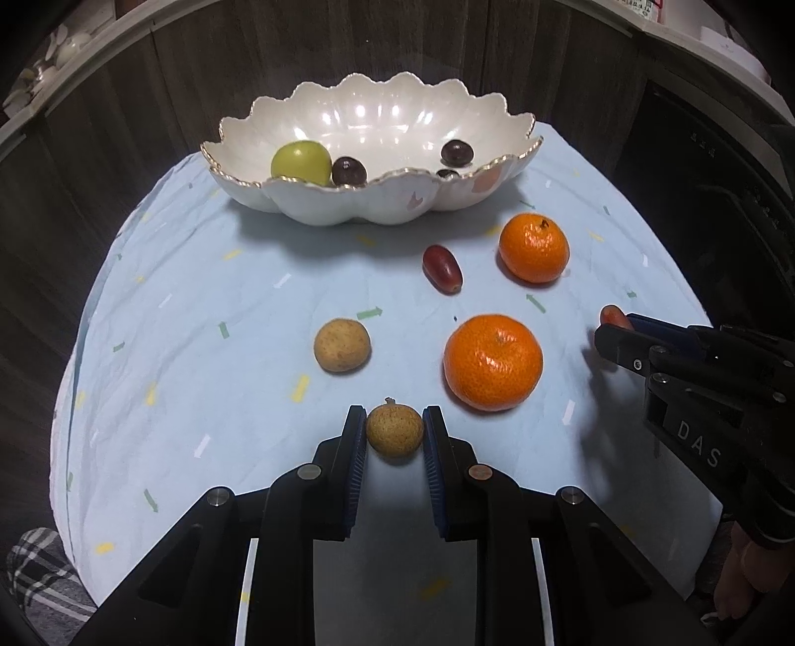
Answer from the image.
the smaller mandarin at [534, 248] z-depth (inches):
6.3
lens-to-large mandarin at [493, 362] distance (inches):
4.7
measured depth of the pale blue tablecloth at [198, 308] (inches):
6.8
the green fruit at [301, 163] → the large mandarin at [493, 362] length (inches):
7.3
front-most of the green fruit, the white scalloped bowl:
white scalloped bowl
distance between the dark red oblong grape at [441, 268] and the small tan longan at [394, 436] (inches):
4.1
